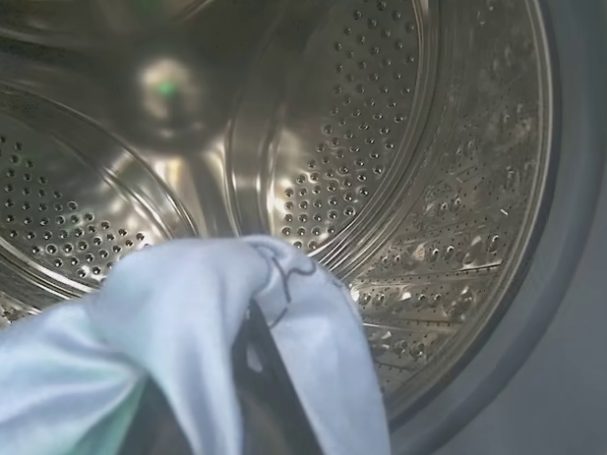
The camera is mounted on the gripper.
1. Is the surface at (397, 109) or the surface at (586, 354) the nearer one?
(a) the surface at (397, 109)
(b) the surface at (586, 354)
(b) the surface at (586, 354)
2. Please compute the straight-line distance between the surface at (397, 109) and the surface at (258, 82).
(a) 64 millimeters
(b) 114 millimeters
(c) 36 millimeters
(d) 203 millimeters
(b) 114 millimeters
3. Find the distance between the surface at (11, 109) and the camera.
(a) 360 millimeters
(b) 546 millimeters
(a) 360 millimeters
4. How far are the surface at (586, 354) and the surface at (69, 190) from each other?
(a) 380 millimeters
(b) 1169 millimeters
(c) 666 millimeters
(a) 380 millimeters
5. Where along the depth axis is the surface at (69, 190), counting from the camera?
(a) 1766 millimeters
(b) 396 millimeters
(c) 1073 millimeters
(d) 652 millimeters
(b) 396 millimeters
6. Looking at this photo, what's the depth of the surface at (258, 82)?
(a) 608 millimeters
(b) 939 millimeters
(c) 394 millimeters
(c) 394 millimeters
7. Which object lies further away from the lens, the surface at (235, 189) or the surface at (127, 42)?
(a) the surface at (127, 42)
(b) the surface at (235, 189)
(b) the surface at (235, 189)
